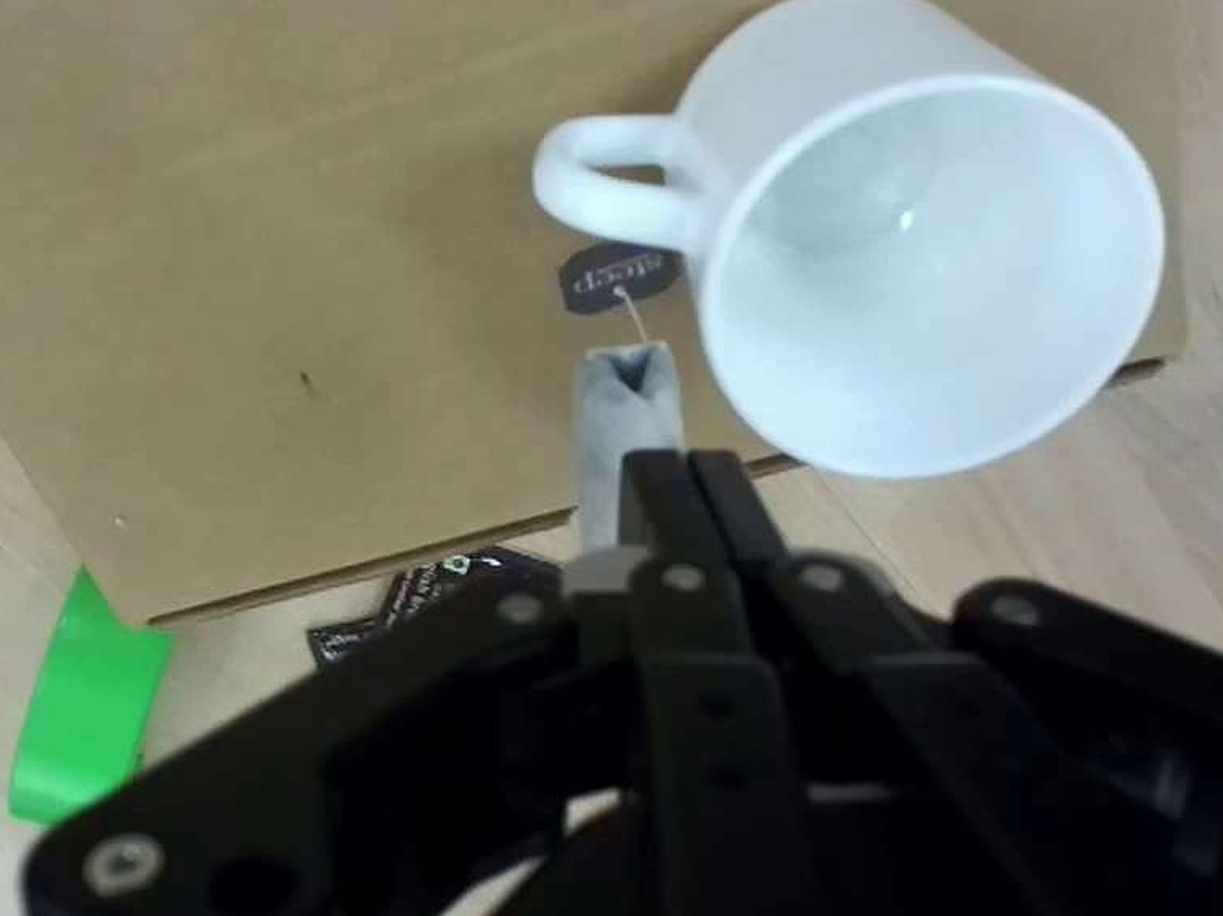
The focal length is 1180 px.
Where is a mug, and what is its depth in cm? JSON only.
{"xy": [934, 263], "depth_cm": 25.6}
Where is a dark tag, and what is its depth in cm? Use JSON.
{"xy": [615, 276], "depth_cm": 30.3}
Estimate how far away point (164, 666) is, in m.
0.432
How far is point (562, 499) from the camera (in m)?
0.341
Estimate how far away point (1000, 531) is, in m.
0.442
